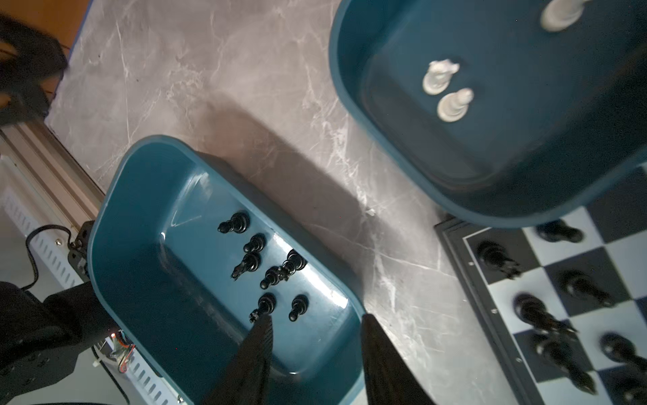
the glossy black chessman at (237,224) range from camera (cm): 22.3
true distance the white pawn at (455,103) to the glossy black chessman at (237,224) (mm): 206
